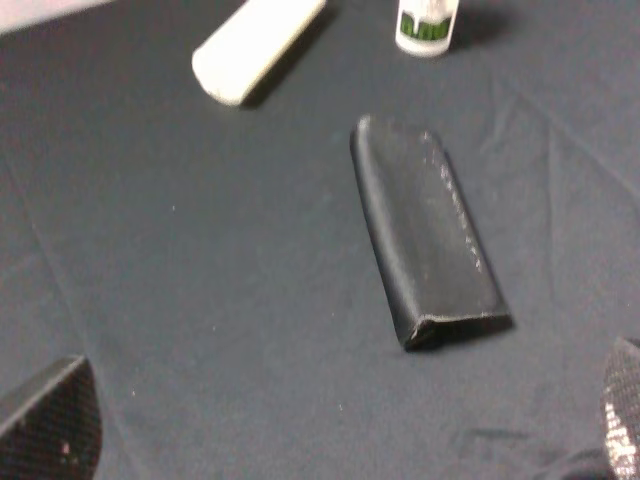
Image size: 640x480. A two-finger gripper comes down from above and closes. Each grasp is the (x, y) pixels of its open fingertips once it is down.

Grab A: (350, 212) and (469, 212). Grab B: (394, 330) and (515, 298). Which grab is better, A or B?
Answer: A

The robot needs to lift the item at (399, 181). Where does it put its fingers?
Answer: [[356, 239], [474, 220]]

